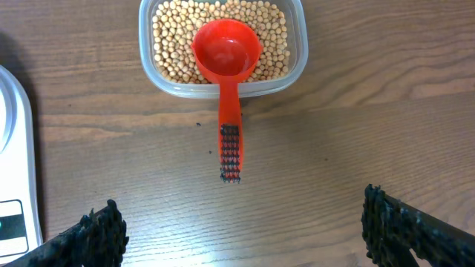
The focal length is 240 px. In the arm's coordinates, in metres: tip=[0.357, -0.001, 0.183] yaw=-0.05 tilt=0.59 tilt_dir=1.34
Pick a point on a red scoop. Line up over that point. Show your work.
Red scoop: at (226, 55)
Going straight down, the gripper lands at: (215, 186)
Gap right in the picture ≈ 0.005 m
Gap up in the picture ≈ 0.131 m
Picture right, in the arm's axes = (cos(yaw), sin(yaw)) = (cos(-0.05), sin(-0.05)) = (0.999, -0.050)
Picture up, in the arm's axes = (-sin(yaw), cos(yaw)) = (0.050, 0.999)
Move = gap right * picture right + gap up * picture up = 0.005 * (0.999, -0.050) + 0.131 * (0.050, 0.999) = (0.012, 0.131) m
Goal = tip + move = (0.357, -0.001) + (0.012, 0.131) = (0.369, 0.130) m
Distance to move = sqrt(0.012^2 + 0.131^2) = 0.132 m
Lined up before moving (within 0.02 m)? 0.132 >= 0.02, so no
